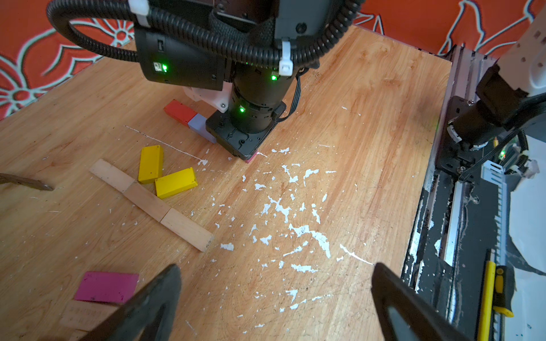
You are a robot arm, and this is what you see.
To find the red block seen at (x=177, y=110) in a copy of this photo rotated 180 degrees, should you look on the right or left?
Right
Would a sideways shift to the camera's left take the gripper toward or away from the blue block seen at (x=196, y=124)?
Toward
